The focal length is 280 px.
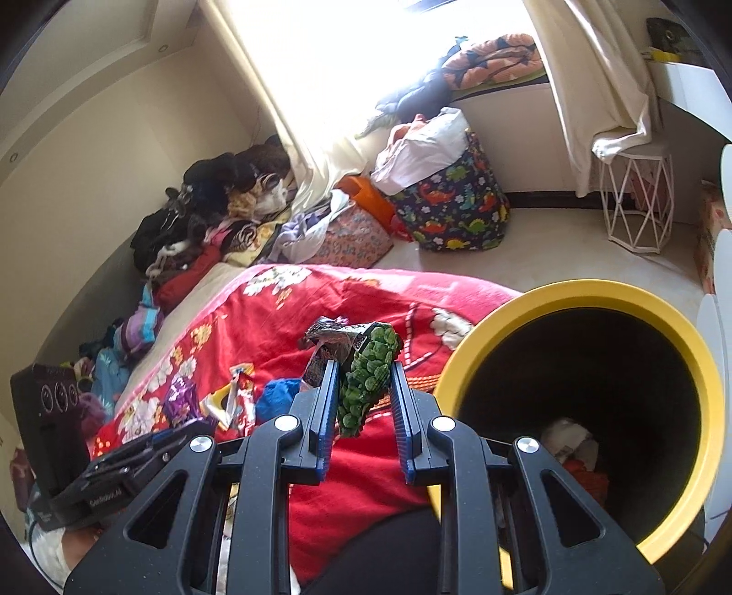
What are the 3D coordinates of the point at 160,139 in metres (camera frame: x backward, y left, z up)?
(-1.722, 1.846, 1.455)

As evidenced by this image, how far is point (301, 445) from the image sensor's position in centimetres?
7.4

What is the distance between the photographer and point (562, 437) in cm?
26.2

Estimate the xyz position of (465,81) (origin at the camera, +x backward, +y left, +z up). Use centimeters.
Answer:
(-95.1, -47.0, 102.4)

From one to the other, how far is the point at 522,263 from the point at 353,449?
106.2 centimetres

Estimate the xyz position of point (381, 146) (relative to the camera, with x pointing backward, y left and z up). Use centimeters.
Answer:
(-153.4, -10.6, 94.2)

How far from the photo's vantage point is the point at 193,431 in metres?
0.140

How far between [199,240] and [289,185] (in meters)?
0.697

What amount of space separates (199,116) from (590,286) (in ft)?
9.910

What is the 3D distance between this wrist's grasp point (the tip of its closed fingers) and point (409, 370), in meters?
0.162

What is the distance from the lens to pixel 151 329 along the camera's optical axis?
3.469ft

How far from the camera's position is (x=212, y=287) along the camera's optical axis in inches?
44.85

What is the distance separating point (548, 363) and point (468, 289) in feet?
0.478

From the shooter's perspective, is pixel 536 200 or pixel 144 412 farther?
pixel 536 200

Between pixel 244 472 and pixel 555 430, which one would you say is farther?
pixel 555 430

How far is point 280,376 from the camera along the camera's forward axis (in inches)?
14.76

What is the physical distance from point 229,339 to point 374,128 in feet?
4.948

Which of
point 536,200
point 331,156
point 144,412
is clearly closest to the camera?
point 144,412

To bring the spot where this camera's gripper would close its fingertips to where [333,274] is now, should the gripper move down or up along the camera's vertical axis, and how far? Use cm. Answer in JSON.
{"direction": "up", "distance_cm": 8.2}

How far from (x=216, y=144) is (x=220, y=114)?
36.2 centimetres

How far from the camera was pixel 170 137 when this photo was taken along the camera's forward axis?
1778mm

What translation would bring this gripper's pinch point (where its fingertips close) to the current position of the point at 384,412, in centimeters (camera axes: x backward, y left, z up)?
(-12.7, -1.8, -7.2)

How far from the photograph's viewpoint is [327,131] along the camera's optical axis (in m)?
1.536

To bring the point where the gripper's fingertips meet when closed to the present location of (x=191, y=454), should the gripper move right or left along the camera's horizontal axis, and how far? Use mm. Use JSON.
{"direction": "left", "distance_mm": 50}

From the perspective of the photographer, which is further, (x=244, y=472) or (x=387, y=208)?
(x=387, y=208)

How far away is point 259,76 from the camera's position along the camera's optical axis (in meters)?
1.278

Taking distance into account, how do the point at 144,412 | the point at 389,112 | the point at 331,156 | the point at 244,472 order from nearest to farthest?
the point at 244,472, the point at 144,412, the point at 389,112, the point at 331,156
